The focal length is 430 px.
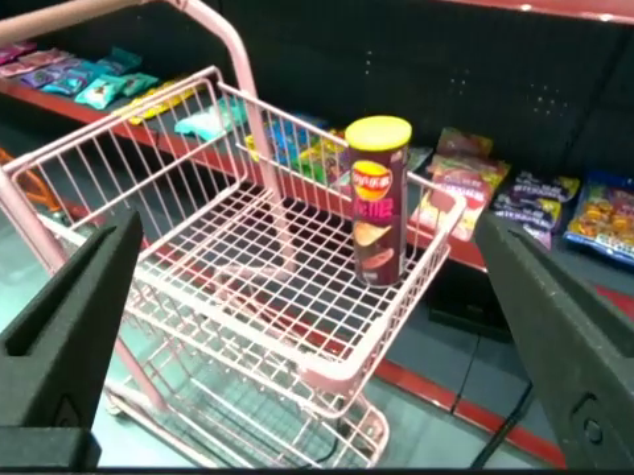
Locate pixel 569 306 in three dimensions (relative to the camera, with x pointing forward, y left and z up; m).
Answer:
(0.095, -0.053, -0.015)

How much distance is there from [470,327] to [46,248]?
38.24 inches

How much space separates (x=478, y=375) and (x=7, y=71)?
159.9 cm

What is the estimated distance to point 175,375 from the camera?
1091mm

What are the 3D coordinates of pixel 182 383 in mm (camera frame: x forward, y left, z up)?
(1078, 344, -377)

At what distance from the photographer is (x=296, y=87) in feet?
3.550

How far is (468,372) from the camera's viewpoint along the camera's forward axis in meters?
1.042

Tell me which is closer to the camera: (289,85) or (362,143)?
(362,143)

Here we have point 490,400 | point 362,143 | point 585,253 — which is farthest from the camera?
point 490,400

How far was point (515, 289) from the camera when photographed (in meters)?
0.113

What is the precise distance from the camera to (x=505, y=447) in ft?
3.259

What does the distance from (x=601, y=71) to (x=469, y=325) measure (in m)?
0.604

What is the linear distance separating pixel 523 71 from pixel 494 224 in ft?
2.824

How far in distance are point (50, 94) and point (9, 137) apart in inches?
31.55

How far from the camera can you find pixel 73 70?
47.95 inches

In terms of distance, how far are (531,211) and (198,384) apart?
0.848 meters

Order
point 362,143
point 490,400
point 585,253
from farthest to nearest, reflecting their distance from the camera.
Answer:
point 490,400 > point 585,253 > point 362,143

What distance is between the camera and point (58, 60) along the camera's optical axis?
1.298 meters

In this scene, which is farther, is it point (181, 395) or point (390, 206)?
point (181, 395)

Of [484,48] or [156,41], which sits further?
[156,41]

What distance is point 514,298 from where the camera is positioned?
113 mm

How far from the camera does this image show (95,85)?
113.2cm

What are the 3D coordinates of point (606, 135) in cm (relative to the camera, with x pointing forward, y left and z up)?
(84.9, -53.7, 19.0)
